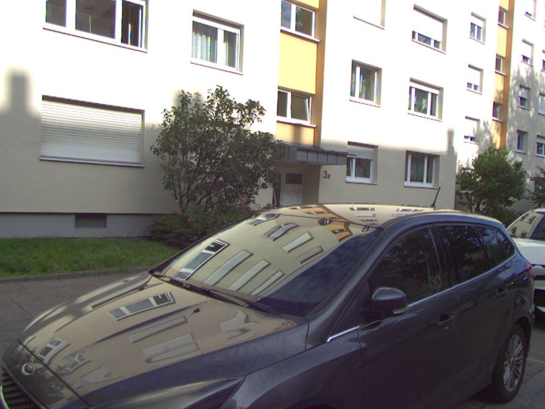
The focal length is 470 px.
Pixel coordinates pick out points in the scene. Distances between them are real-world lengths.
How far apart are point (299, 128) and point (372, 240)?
1303 centimetres

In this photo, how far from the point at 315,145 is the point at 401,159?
4462 millimetres

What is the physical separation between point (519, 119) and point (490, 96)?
155 inches

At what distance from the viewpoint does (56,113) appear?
1042 centimetres

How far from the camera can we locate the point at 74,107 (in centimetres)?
1070

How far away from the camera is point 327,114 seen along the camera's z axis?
52.4 feet

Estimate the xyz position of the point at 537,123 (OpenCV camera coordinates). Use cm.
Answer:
(1738, -511, 3282)

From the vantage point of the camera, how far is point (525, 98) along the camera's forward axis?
33.2m

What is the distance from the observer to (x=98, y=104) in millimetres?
11081

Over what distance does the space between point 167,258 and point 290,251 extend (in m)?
1.17

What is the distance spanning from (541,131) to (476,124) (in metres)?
8.35

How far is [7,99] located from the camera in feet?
31.5

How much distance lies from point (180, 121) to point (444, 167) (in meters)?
13.3

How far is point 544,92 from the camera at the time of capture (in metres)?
33.8

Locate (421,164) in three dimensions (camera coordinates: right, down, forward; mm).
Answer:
(6314, -1624, 20815)

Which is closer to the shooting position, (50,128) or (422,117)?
(50,128)

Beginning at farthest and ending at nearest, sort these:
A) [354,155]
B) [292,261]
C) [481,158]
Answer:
[481,158] > [354,155] > [292,261]

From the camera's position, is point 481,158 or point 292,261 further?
point 481,158

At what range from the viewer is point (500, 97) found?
30088 millimetres

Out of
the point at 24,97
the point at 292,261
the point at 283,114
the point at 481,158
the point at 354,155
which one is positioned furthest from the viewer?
the point at 481,158

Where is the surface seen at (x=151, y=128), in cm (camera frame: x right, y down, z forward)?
(-309, -184, 1175)

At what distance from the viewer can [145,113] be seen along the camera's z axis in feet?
38.3

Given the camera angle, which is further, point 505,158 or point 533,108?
point 533,108
